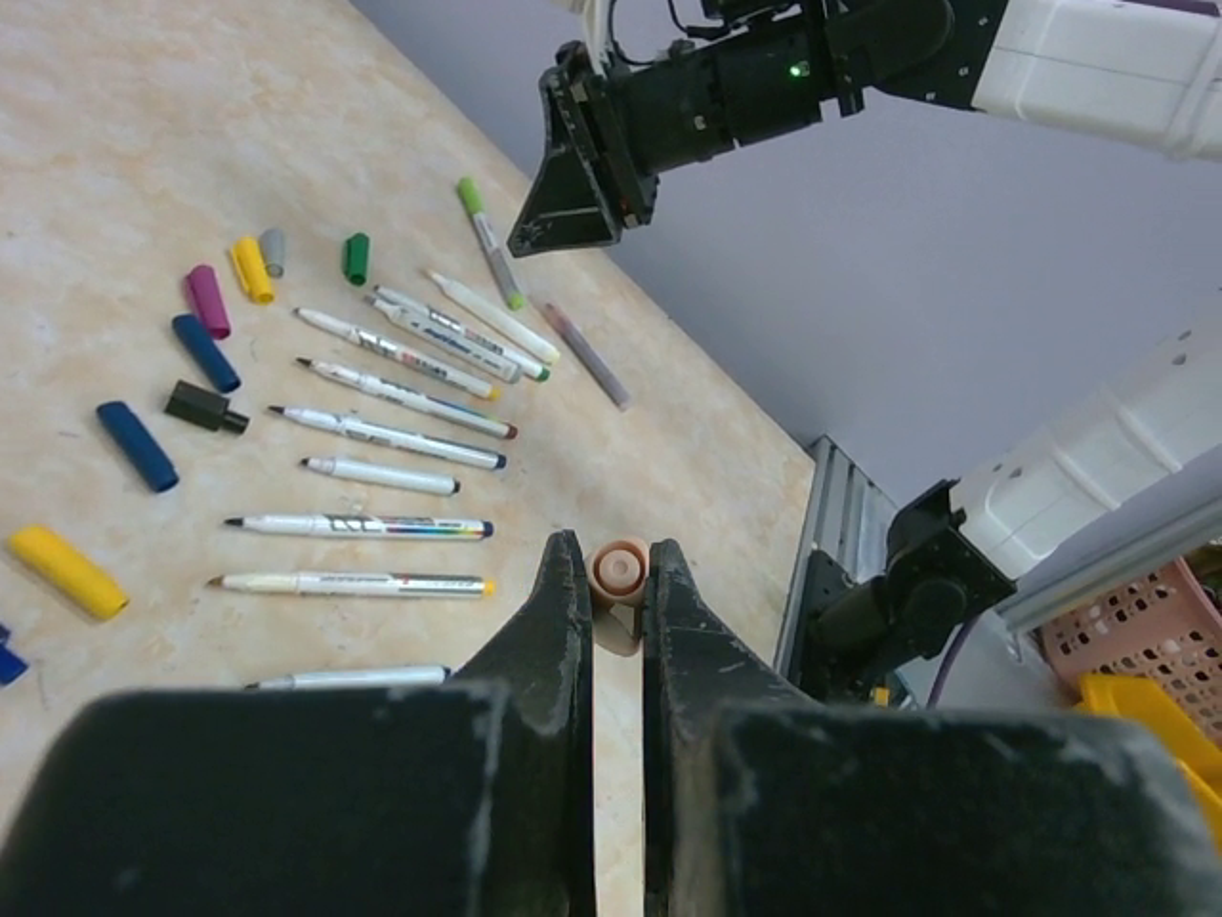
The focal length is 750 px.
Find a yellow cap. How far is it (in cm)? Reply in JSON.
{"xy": [83, 581], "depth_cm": 26.1}
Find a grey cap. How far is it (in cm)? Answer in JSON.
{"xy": [273, 239], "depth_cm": 43.0}
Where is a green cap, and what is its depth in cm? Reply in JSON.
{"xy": [468, 191], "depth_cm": 61.6}
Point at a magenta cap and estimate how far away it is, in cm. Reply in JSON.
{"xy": [201, 281], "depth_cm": 37.5}
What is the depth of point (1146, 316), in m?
0.673
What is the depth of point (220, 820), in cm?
3.1
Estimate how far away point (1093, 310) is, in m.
0.685
